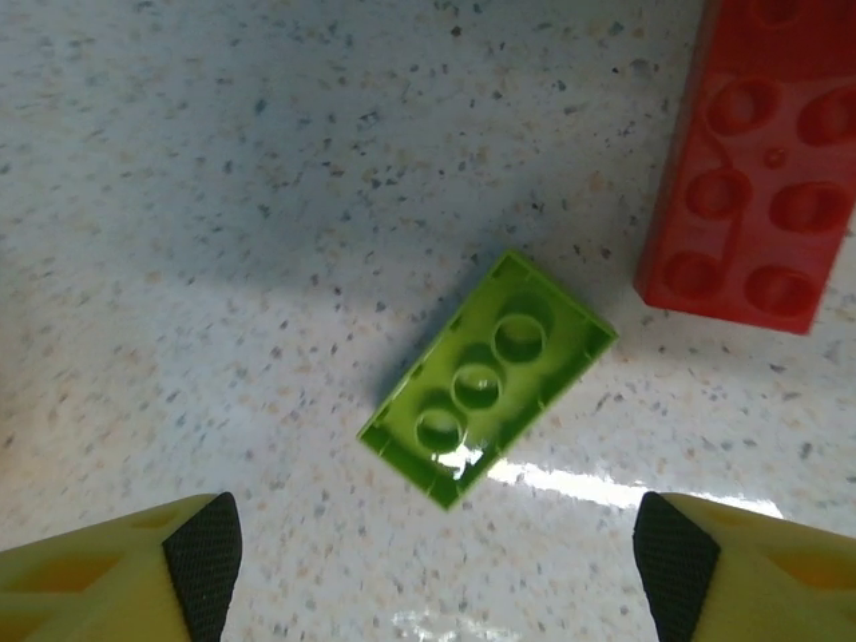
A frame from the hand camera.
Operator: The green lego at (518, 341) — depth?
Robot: Approx. 0.124m.
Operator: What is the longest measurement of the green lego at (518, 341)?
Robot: Approx. 0.062m.
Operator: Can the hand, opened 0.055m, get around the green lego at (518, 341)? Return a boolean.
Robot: True
